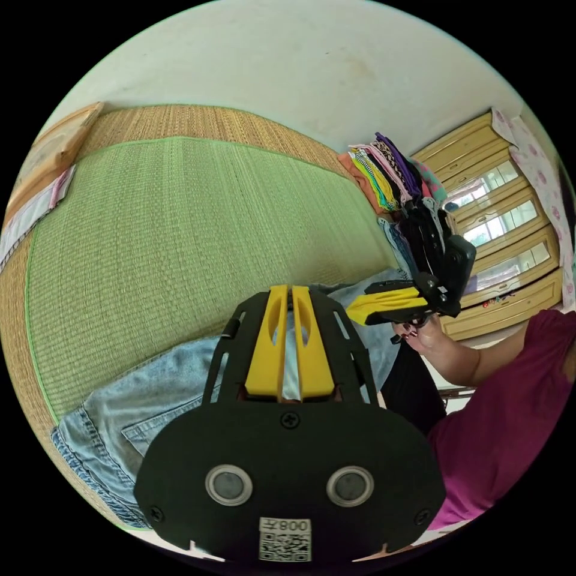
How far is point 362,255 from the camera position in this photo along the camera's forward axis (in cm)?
84.6

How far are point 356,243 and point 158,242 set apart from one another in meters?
0.874

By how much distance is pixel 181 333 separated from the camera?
12.16 inches

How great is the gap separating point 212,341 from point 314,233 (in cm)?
55.6

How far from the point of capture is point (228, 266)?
41.7 cm

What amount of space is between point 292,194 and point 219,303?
56.6 centimetres

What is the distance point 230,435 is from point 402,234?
150.7cm

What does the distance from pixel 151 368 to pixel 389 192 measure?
5.638 feet

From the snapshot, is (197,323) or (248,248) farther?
(248,248)

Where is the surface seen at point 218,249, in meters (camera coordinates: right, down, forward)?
(-0.190, -0.118, 0.414)

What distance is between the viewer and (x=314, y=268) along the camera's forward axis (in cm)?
59.8

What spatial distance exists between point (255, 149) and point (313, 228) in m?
0.504

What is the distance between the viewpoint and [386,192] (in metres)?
1.136

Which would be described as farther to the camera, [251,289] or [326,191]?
[326,191]

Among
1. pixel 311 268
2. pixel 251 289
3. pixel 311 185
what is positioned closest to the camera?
pixel 251 289

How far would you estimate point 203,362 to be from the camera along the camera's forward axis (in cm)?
29.0

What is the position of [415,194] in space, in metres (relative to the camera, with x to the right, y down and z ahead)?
(1.015, -0.807, 1.001)

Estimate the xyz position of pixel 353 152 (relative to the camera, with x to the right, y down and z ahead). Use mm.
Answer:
(566, -1263, 1128)

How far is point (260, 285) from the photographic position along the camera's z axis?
44.9cm

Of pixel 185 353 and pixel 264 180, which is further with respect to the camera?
pixel 264 180

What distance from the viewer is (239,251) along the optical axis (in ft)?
1.472

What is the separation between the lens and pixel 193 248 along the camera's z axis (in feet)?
1.243

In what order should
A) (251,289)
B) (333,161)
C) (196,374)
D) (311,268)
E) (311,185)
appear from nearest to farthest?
(196,374) → (251,289) → (311,268) → (311,185) → (333,161)
